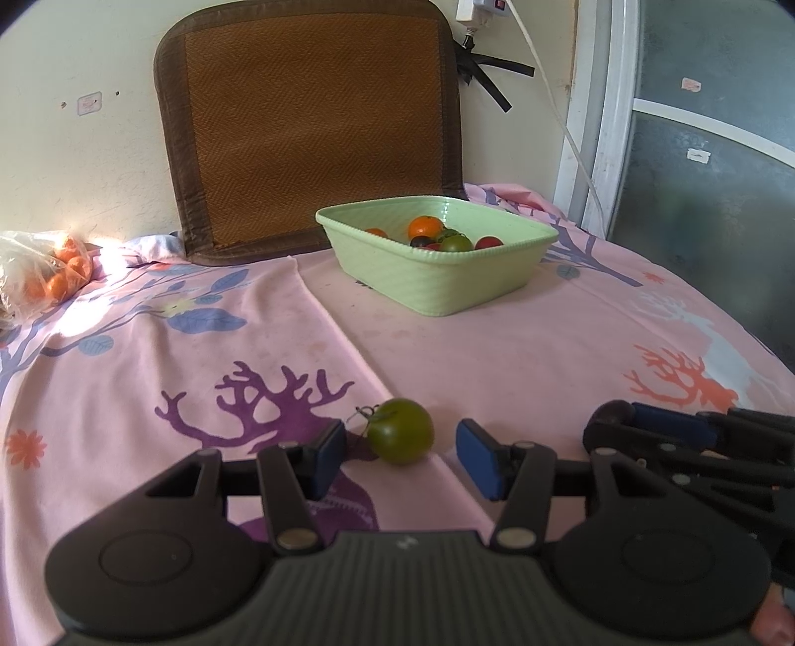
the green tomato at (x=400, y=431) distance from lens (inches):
5.5
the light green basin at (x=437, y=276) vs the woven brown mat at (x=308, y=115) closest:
light green basin
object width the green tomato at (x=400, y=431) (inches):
1.1
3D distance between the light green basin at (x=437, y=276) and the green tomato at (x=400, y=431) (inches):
4.6
